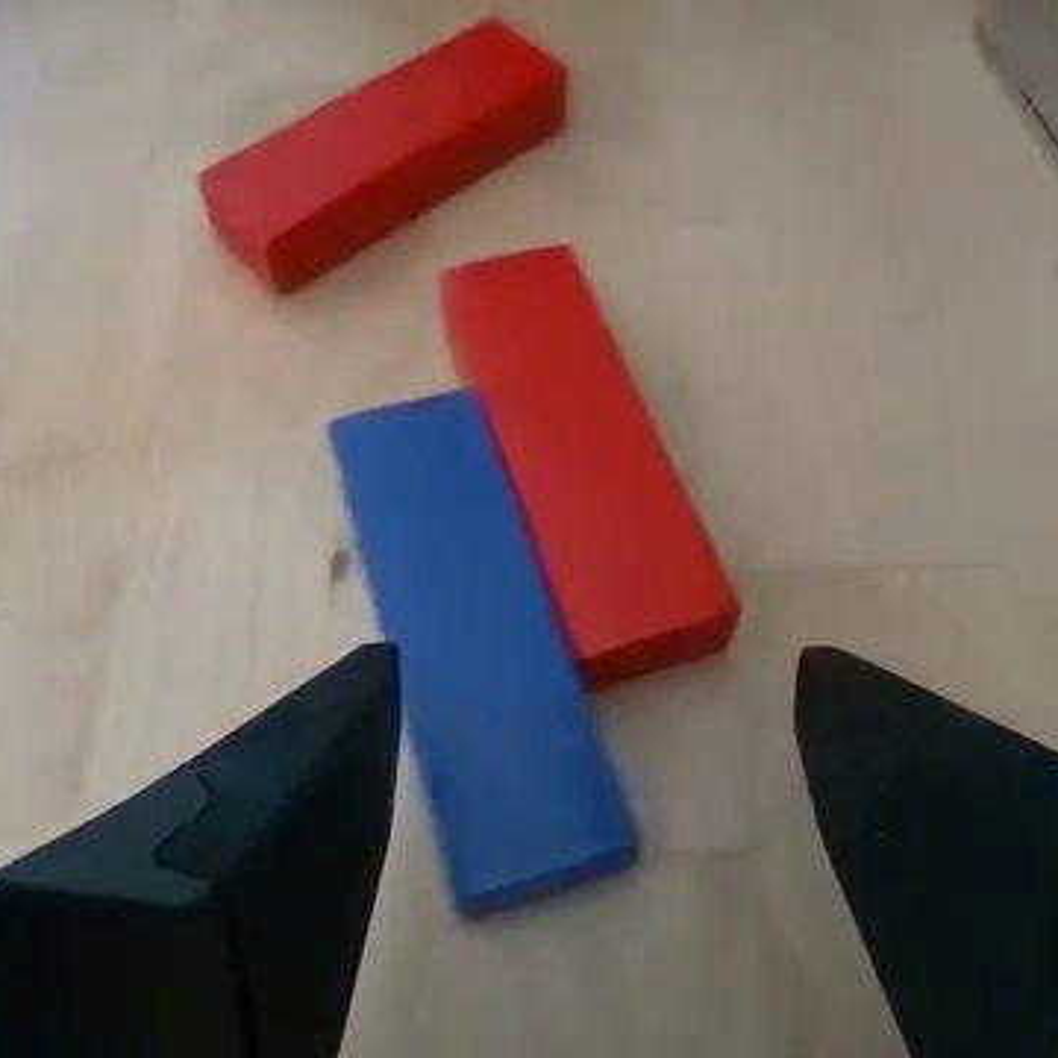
How wide should I open the fingers to get around the red bar at pixel (589, 454) in centimeters? Answer in JSON. Answer: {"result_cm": 2.4}
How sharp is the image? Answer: Slightly blurry and soft.
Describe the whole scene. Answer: Two red blocks and one blue block rest on a pale wooden surface. The blue block lies alongside one of the red ones, while the other red block sits apart near the top. Two dark gripper fingers reach in from the lower corners, and part of a grey object shows at the top right.
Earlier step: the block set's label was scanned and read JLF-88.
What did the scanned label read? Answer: JLF-88
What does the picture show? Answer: Rectangular red and blue blocks lie on a light wooden surface in front of a dark gripper.
Please report the distance between the lens and the blue bar at pixel (480, 653). (in centimeters) Answer in JSON. Answer: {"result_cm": 13.2}
